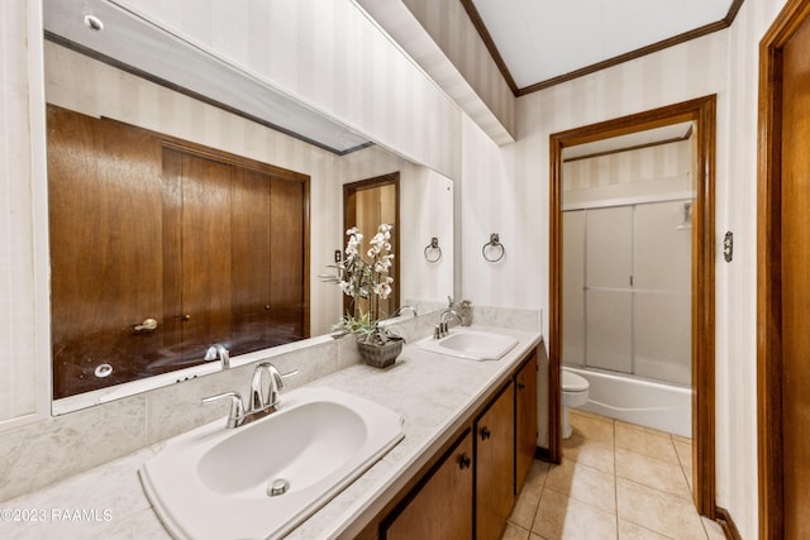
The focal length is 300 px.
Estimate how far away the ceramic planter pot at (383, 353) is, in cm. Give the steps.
Edges: (356, 348), (403, 345)
Real size: about 20.4 cm
Size in the image = sqrt((403 - 356)^2 + (348 - 345)^2) = 47 px
Distance from the camera = focal length * real size / size in the image = 300 * 20.4 / 47 = 130.2 cm
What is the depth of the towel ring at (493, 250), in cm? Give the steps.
Edges: (493, 232), (493, 263)
Real size: about 22.0 cm
Size in the image = 263 - 232 = 31 px
Distance from the camera = focal length * real size / size in the image = 300 * 22.0 / 31 = 212.9 cm
